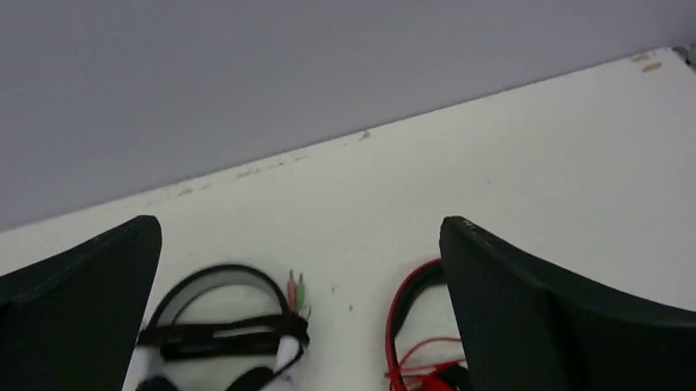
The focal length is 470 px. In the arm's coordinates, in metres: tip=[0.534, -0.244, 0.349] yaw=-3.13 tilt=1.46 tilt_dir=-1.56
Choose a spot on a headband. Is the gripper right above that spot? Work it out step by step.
Headband: at (239, 274)
Where the gripper would land: (335, 389)
Error right in the picture ≈ -0.093 m
Error up in the picture ≈ 0.105 m
Picture right, in the arm's axes = (cos(yaw), sin(yaw)) = (cos(-3.13), sin(-3.13)) = (-1.000, -0.012)
Picture up, in the arm's axes = (-sin(yaw), cos(yaw)) = (0.012, -1.000)
Move = error right × picture right + error up × picture up = -0.093 × (-1.000, -0.012) + 0.105 × (0.012, -1.000) = (0.094, -0.104) m
New position = tip + move = (0.534, -0.244) + (0.094, -0.104) = (0.628, -0.348) m
Length of the move = √(0.094² + (-0.104)²) = 0.140 m
Lined up (within 0.02 m)? 0.140 ≥ 0.02, so no
